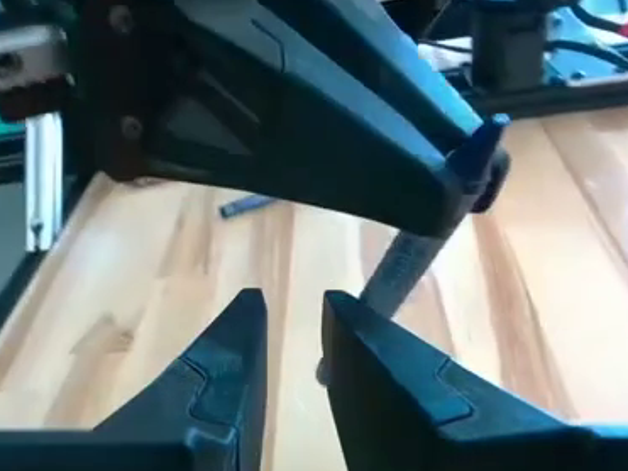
1. the depth at point column 405, row 448?
A: 70 mm B: 147 mm C: 48 mm D: 101 mm
A
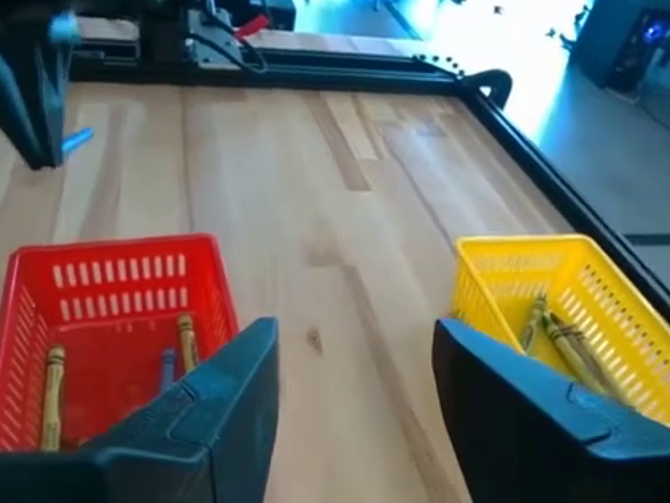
2. the depth at point column 666, row 59?
A: 1727 mm B: 6662 mm C: 3392 mm D: 879 mm
C
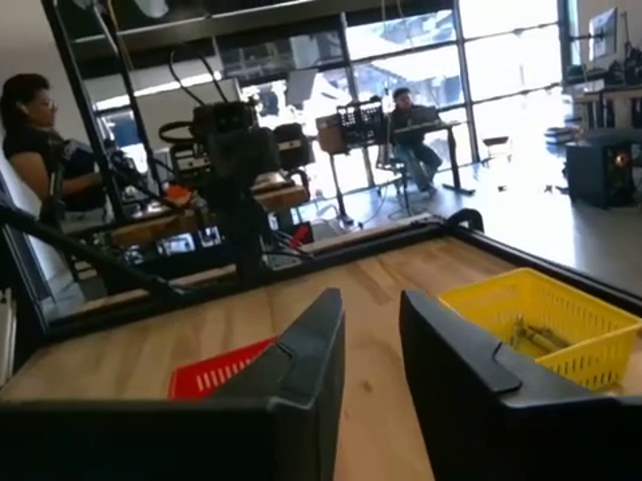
3. the depth at point column 142, row 456?
A: 35 mm B: 17 mm
A
